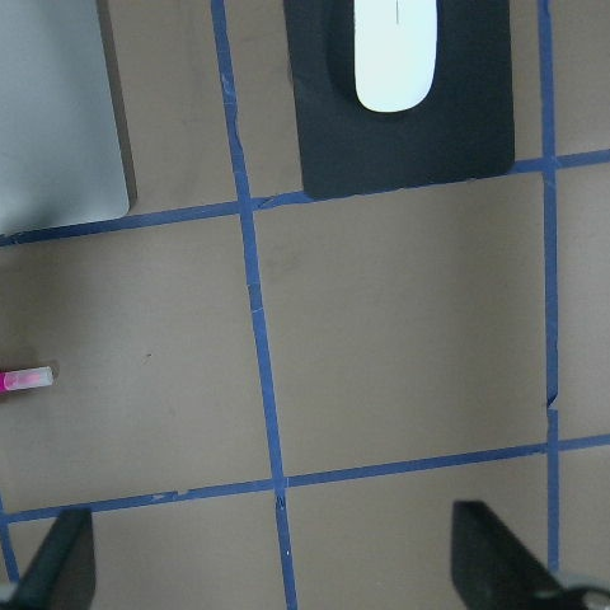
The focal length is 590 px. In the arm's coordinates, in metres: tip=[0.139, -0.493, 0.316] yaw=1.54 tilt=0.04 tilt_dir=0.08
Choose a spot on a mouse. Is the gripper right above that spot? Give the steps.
Mouse: at (395, 31)
Going straight down, the gripper lands at: (239, 317)
Offset right in the picture ≈ 0.113 m
Offset up in the picture ≈ 0.205 m
Picture right, in the arm's axes = (cos(yaw), sin(yaw)) = (cos(1.54), sin(1.54)) = (0.031, 1.000)
Picture up, in the arm's axes = (-sin(yaw), cos(yaw)) = (-1.000, 0.031)
Move = offset right × picture right + offset up × picture up = 0.113 × (0.031, 1.000) + 0.205 × (-1.000, 0.031) = (-0.201, 0.119) m
New position = tip + move = (0.139, -0.493) + (-0.201, 0.119) = (-0.062, -0.374) m
Distance to move = √((-0.201)² + 0.119²) = 0.234 m
Lined up (within 0.02 m)? 0.234 ≥ 0.02, so no
